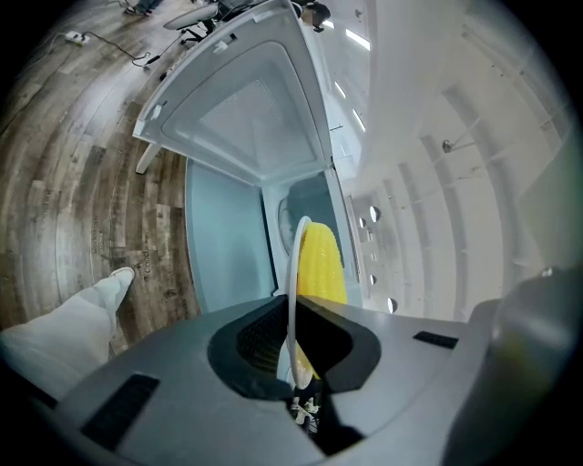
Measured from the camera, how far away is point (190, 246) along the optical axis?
201 mm

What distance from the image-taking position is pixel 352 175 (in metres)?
4.762

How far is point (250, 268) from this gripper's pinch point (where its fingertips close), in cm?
24.6

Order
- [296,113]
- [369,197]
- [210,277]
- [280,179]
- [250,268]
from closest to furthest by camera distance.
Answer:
[296,113] < [210,277] < [250,268] < [280,179] < [369,197]

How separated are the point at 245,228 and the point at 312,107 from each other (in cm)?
29.2

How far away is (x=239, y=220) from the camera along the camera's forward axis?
0.322 metres

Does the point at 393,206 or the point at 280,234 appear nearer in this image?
the point at 280,234

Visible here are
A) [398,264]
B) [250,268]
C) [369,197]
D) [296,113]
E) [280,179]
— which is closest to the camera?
[296,113]

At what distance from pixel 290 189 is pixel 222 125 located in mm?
291

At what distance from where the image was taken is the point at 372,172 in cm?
436.5

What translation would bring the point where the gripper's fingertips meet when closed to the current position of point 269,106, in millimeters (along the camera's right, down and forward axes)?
(-38, -227, 43)

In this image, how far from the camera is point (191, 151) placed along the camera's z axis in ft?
0.620

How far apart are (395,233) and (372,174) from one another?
99.91 inches

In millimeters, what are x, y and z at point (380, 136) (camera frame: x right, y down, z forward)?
(2178, -2303, 2632)

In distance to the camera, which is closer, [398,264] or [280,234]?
[280,234]

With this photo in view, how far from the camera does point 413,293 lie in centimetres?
366.9

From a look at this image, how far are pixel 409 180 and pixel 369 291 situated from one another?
506.7 centimetres

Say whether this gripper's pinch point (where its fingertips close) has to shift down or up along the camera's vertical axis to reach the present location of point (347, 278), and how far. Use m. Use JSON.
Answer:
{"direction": "down", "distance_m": 0.074}

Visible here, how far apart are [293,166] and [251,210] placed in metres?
0.168

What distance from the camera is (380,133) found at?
2506mm

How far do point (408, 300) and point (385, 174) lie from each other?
15.612 ft

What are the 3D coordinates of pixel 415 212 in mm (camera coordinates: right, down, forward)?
(3933, -586, 3457)

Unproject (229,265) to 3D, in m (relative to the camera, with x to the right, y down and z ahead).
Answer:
(-0.127, 0.070, 0.264)

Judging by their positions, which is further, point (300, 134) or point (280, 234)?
point (280, 234)

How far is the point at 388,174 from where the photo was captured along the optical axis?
14.172 feet

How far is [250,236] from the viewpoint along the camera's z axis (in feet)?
1.153

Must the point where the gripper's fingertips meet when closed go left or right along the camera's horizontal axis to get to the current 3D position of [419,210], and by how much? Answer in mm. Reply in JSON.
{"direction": "right", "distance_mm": 3913}
